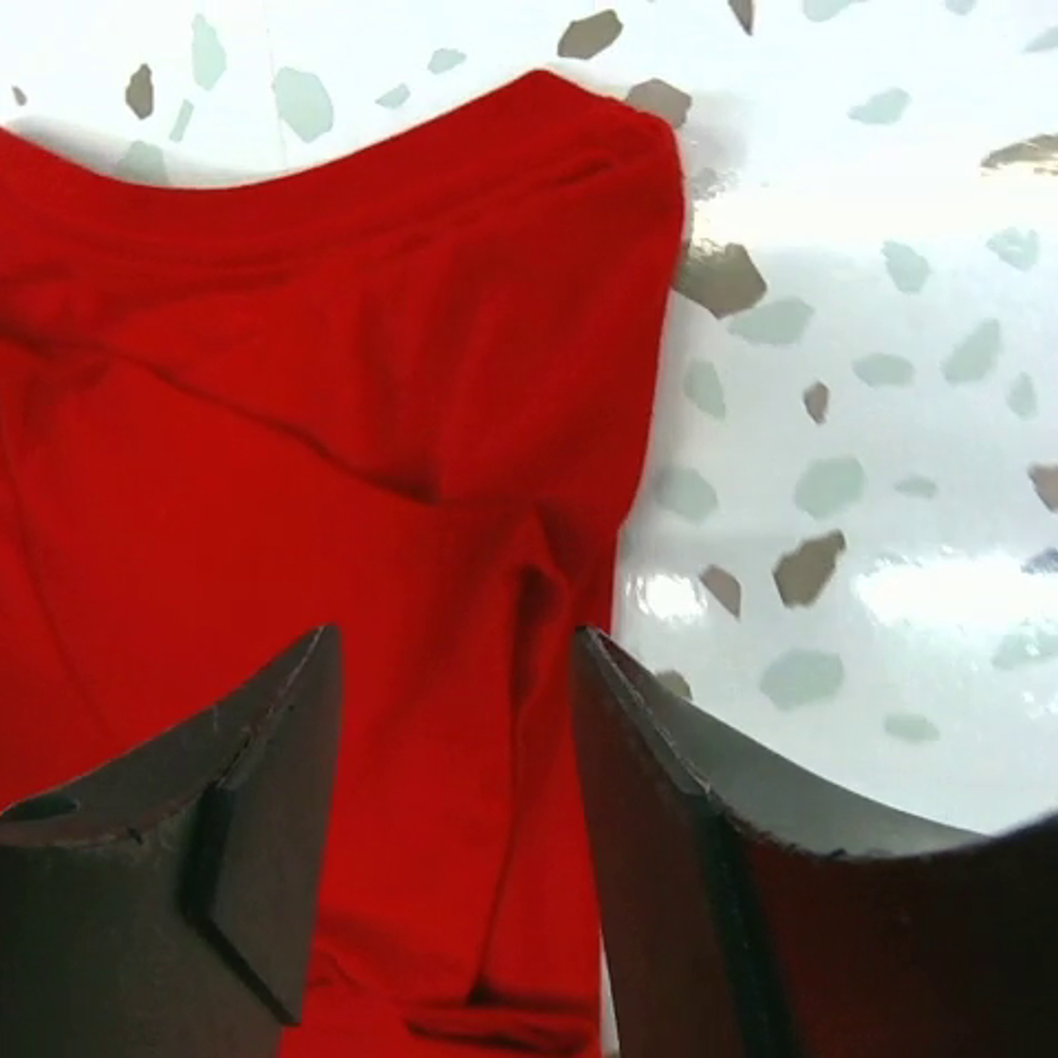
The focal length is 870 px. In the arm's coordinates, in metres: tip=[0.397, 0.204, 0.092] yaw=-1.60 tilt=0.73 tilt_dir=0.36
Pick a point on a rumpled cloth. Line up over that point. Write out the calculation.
Rumpled cloth: pixel (247, 441)
Where the gripper would land: (536, 568)
Error right in the picture: about -0.080 m
Error up in the picture: about 0.027 m
Picture right, in the arm's axes = (cos(yaw), sin(yaw)) = (cos(-1.60), sin(-1.60)) = (-0.029, -1.000)
Picture up, in the arm's axes = (-sin(yaw), cos(yaw)) = (1.000, -0.029)
Move = error right * picture right + error up * picture up = -0.080 * (-0.029, -1.000) + 0.027 * (1.000, -0.029) = (0.029, 0.079) m
Target = tip + move = (0.397, 0.204) + (0.029, 0.079) = (0.426, 0.283) m
Distance to move = sqrt(0.029^2 + 0.079^2) = 0.084 m
Already lined up (within 0.02 m)? 0.084 >= 0.02, so no
